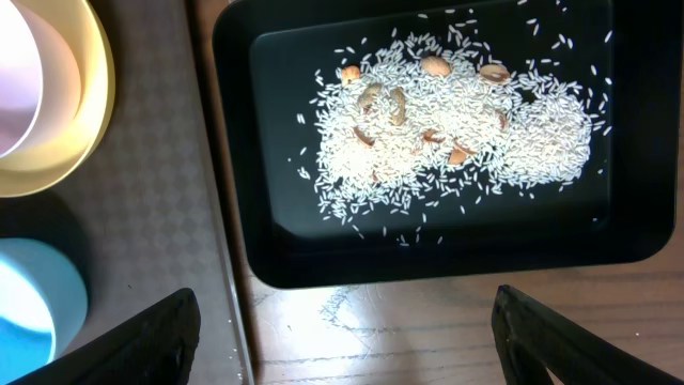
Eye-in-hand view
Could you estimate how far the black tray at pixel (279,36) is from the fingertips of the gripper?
That's about 8.3 inches.
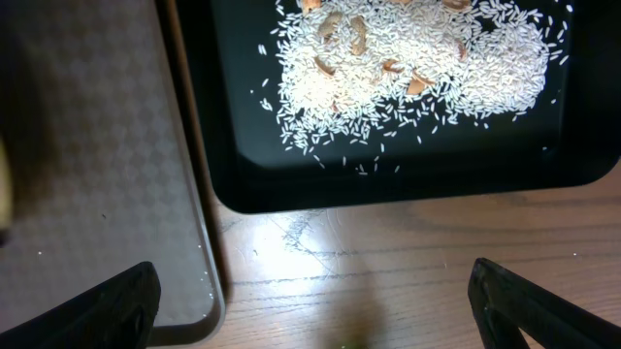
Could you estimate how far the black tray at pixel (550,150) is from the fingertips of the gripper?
That's about 9.5 inches.
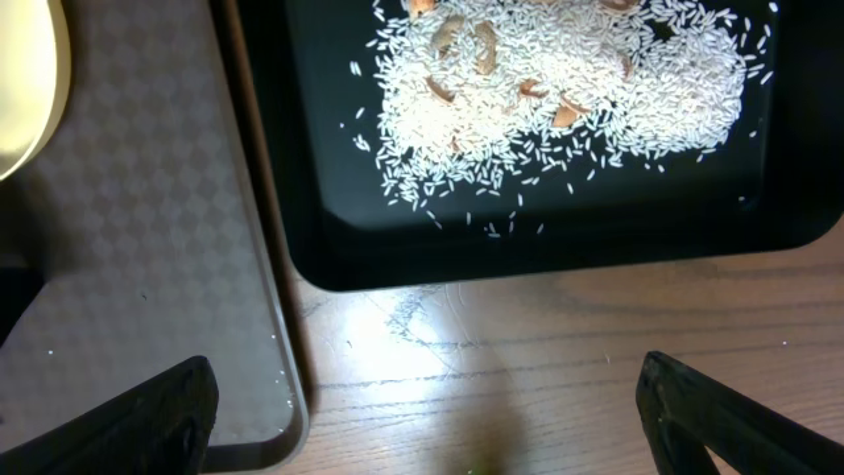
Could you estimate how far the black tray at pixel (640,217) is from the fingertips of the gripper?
That's about 8.0 inches.
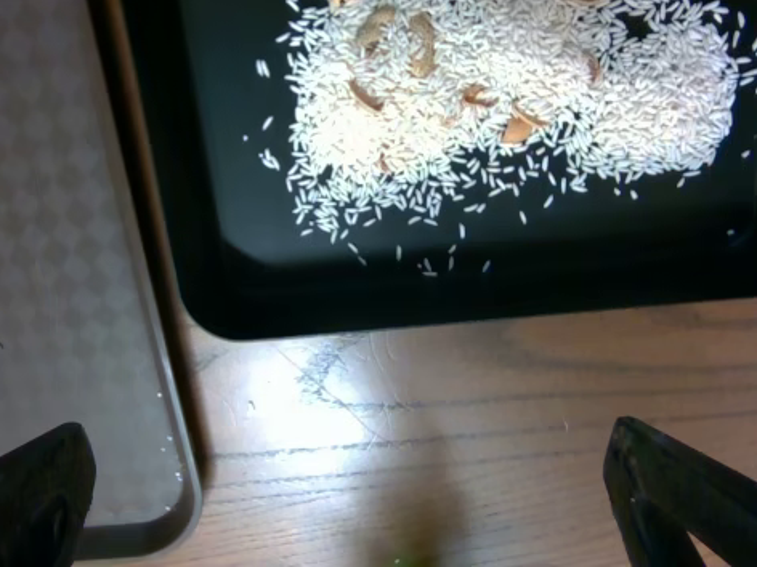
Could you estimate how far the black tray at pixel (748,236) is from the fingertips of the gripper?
That's about 9.6 inches.
